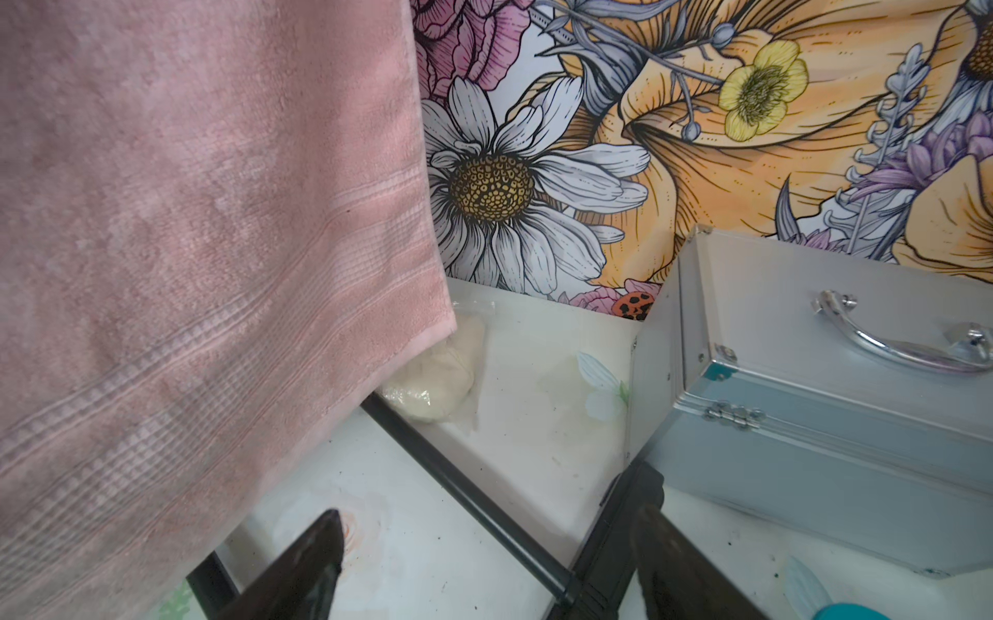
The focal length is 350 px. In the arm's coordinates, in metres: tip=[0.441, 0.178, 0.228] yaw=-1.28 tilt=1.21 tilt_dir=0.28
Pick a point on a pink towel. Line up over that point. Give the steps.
Pink towel: pixel (222, 280)
Where the gripper would land: (479, 614)
Gap right in the picture ≈ -0.115 m
Gap up in the picture ≈ 0.086 m
Picture right, in the arm's axes = (cos(yaw), sin(yaw)) = (cos(-1.28), sin(-1.28)) = (0.287, -0.958)
Picture up, in the arm's axes = (-sin(yaw), cos(yaw)) = (0.958, 0.287)
Move = gap right · picture right + gap up · picture up = -0.115 · (0.287, -0.958) + 0.086 · (0.958, 0.287) = (0.049, 0.135) m
Goal = tip + move = (0.441, 0.178) + (0.049, 0.135) = (0.490, 0.313) m
Length of the move = √(0.049² + 0.135²) = 0.144 m
Lined up before the move (within 0.02 m)? 0.144 ≥ 0.02, so no
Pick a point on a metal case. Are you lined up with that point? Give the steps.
Metal case: pixel (832, 440)
Where the gripper would land: (479, 614)
Gap right in the picture ≈ 0.224 m
Gap up in the picture ≈ 0.074 m
Picture right, in the arm's axes = (cos(yaw), sin(yaw)) = (cos(-1.28), sin(-1.28)) = (0.287, -0.958)
Picture up, in the arm's axes = (-sin(yaw), cos(yaw)) = (0.958, 0.287)
Move = gap right · picture right + gap up · picture up = 0.224 · (0.287, -0.958) + 0.074 · (0.958, 0.287) = (0.135, -0.193) m
Goal = tip + move = (0.441, 0.178) + (0.135, -0.193) = (0.576, -0.015) m
Length of the move = √(0.135² + (-0.193)²) = 0.236 m
Lined up (within 0.02 m)? 0.236 ≥ 0.02, so no
